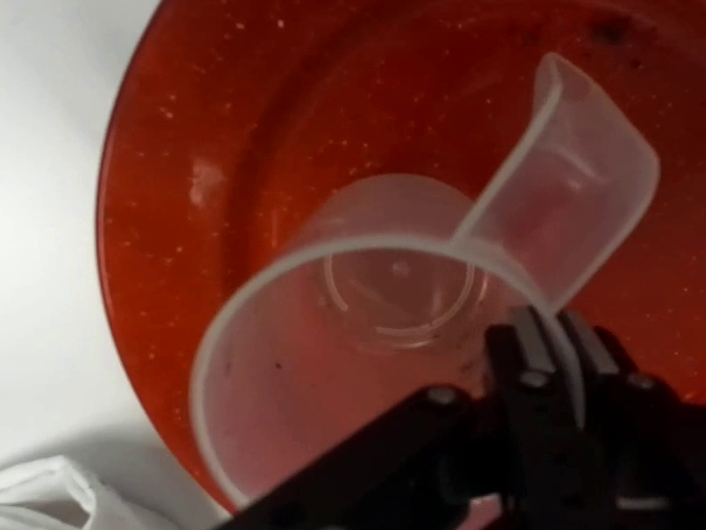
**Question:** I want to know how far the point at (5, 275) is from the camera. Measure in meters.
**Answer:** 0.240 m

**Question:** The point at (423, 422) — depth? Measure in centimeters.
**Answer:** 11.1 cm

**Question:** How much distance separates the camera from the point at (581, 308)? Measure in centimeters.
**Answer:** 21.1 cm

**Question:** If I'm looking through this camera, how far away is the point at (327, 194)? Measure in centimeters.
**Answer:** 20.5 cm

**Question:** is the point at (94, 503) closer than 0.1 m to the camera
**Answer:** no

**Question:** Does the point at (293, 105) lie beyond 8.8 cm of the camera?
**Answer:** yes

